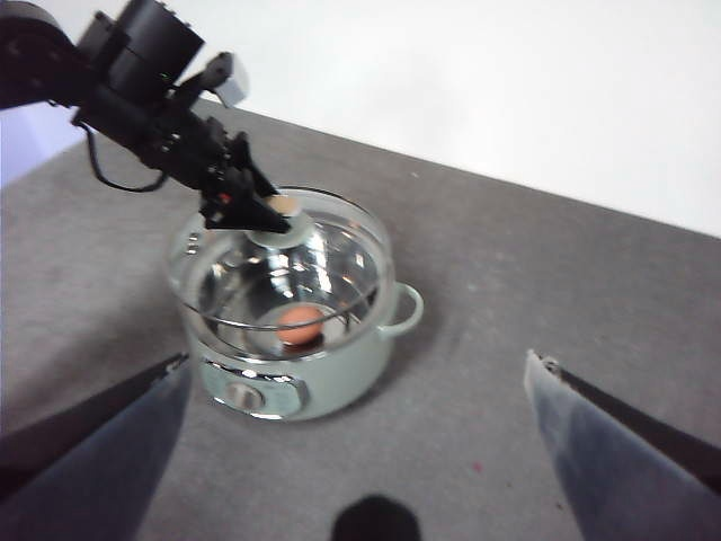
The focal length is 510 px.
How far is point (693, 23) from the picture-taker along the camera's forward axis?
65.5cm

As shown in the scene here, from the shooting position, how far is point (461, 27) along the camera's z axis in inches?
31.19

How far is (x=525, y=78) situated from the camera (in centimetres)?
79.5

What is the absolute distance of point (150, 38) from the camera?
1.290ft

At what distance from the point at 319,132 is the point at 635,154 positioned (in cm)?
57.4

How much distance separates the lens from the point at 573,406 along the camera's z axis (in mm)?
110

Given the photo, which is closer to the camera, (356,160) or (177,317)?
(177,317)

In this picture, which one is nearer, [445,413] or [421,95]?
[445,413]

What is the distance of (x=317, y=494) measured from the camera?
1.762 feet

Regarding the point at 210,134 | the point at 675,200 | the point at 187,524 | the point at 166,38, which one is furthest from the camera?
the point at 675,200

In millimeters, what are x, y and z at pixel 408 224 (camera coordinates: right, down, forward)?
(63, -72, 827)

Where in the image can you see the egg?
(300, 324)

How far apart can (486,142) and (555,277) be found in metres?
0.284

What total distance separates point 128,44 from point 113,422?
38.6cm

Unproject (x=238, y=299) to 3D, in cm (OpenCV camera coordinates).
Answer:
(-16.7, 3.8, 64.4)

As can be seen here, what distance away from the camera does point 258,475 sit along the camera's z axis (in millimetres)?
551

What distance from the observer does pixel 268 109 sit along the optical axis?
3.485 feet

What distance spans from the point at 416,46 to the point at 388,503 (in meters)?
0.688
